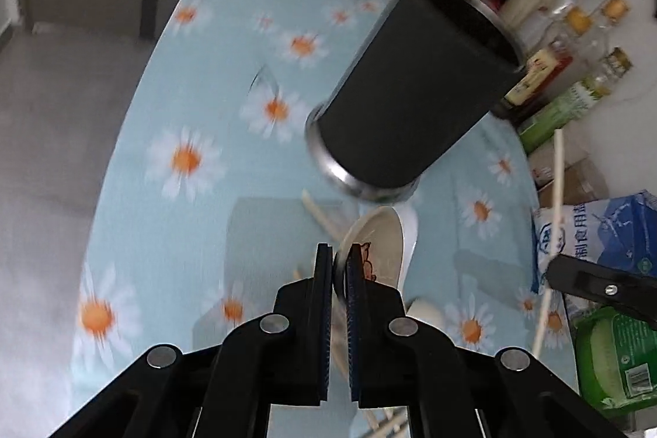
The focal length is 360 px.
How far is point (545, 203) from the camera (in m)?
0.410
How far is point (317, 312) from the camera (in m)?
0.086
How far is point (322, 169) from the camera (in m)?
0.306
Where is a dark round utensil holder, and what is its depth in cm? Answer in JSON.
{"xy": [438, 58], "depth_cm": 20.3}
